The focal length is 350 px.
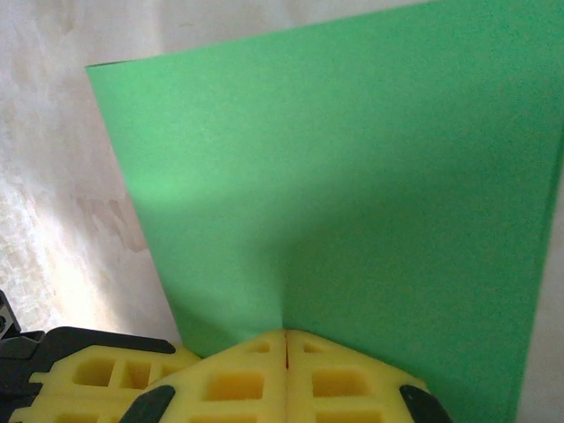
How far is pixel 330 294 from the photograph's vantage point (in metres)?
0.08

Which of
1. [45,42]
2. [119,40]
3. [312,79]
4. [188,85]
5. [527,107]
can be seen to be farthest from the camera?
[45,42]

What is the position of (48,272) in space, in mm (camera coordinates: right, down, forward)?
(-158, 42, 237)

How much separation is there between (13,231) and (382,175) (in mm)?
312

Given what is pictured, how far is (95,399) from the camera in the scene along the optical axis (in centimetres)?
9.4

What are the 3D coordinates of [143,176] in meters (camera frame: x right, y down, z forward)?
(-0.046, -0.012, 0.116)

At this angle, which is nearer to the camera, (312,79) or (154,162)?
(312,79)

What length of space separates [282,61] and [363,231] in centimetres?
3.8

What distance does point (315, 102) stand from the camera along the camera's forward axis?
69 millimetres

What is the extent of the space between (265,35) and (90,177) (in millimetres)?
115

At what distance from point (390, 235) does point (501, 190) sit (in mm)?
21

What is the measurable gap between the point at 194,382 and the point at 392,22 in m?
0.07

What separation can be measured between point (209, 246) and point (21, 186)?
0.20m

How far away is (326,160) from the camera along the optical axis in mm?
71

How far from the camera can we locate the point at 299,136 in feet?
0.24

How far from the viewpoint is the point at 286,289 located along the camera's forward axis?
0.09 metres

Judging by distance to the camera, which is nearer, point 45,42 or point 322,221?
point 322,221

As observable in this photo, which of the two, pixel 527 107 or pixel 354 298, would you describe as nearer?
pixel 527 107

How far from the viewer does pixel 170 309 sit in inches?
5.25

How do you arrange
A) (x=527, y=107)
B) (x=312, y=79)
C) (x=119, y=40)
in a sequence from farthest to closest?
(x=119, y=40) > (x=312, y=79) > (x=527, y=107)

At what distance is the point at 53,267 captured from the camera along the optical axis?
0.23 meters

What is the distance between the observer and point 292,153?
0.08 meters

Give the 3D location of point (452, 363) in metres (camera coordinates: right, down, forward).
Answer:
(0.032, 0.029, 0.065)
